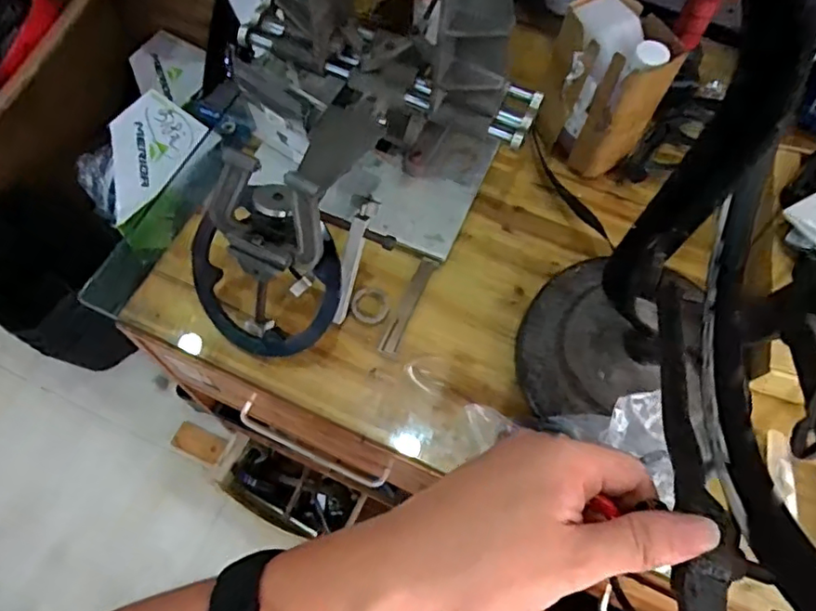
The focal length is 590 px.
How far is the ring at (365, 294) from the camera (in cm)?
67.8
